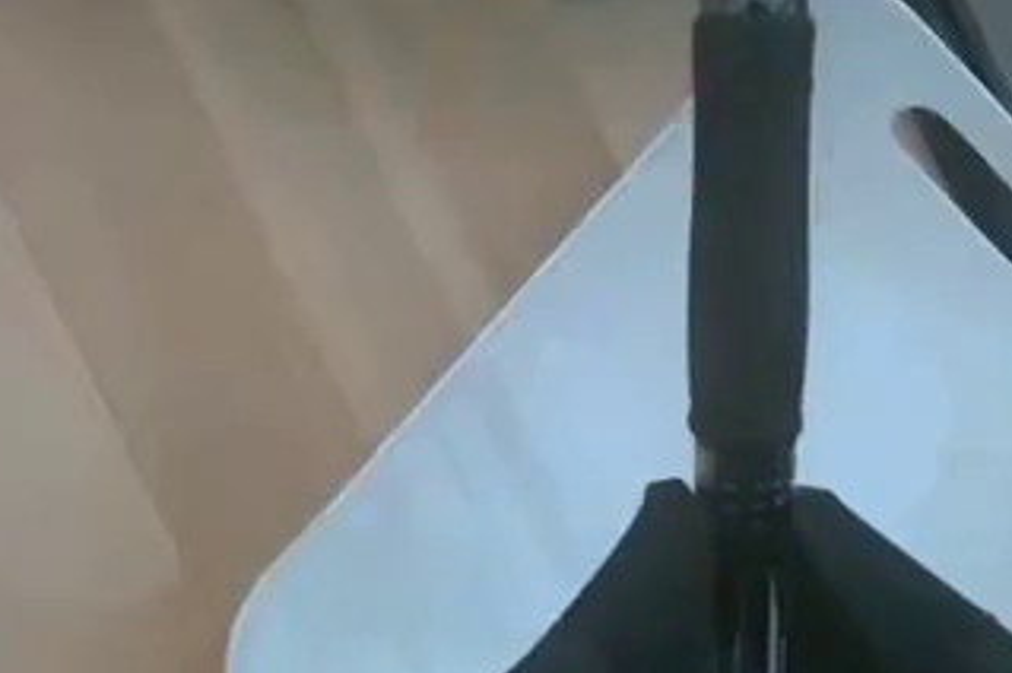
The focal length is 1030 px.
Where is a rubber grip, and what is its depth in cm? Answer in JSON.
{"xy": [753, 52], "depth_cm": 8.0}
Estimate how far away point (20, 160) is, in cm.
23.2
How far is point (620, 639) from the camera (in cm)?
7.1
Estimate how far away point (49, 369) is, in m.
0.228
